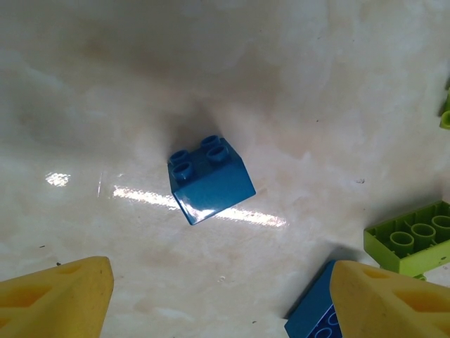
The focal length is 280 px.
Question: If the photo is revealed on screen with a downward wipe, which of the small blue brick near (209, 177) or the lime green brick near (415, 235) shows up first? Answer in JSON.
Answer: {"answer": "the small blue brick"}

Question: If the lime green brick near (415, 235) tows the small blue brick near (209, 177) behind it, which way is the pair heading in the image, right or left? Answer in JSON.
Answer: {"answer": "right"}

Question: In a re-render with exponential distance fog, which would show weaker contrast, the lime green brick near (415, 235) or the small blue brick near (209, 177)? Answer in JSON.
Answer: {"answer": "the lime green brick"}

Question: Setting something down next to the small blue brick near (209, 177) but not between the lime green brick near (415, 235) and the small blue brick near (209, 177), which side of the small blue brick near (209, 177) should it go, right or left? Answer in JSON.
Answer: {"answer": "left"}

